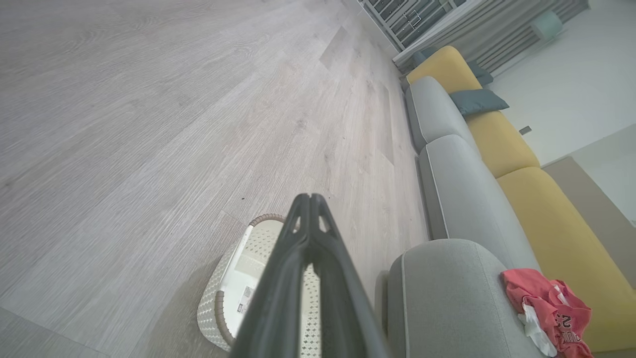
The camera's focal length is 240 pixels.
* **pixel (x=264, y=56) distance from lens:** 108 centimeters
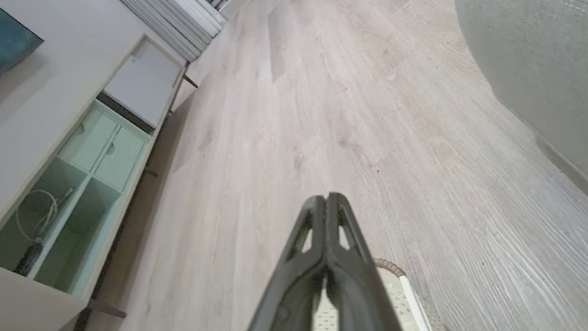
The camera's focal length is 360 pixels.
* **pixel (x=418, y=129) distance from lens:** 81 centimeters
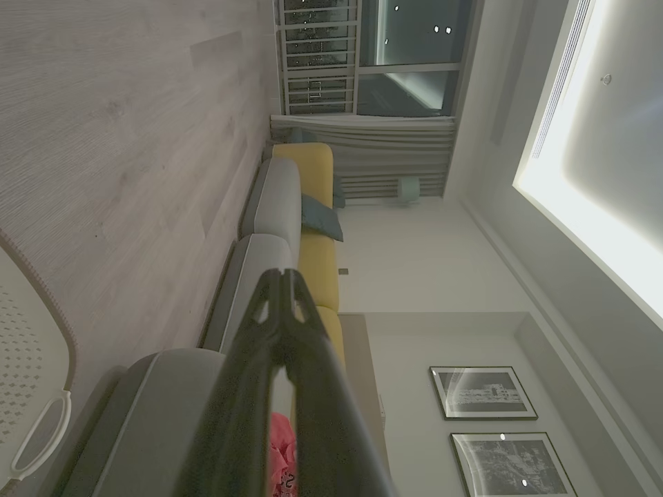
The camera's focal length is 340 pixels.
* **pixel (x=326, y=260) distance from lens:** 280 centimeters
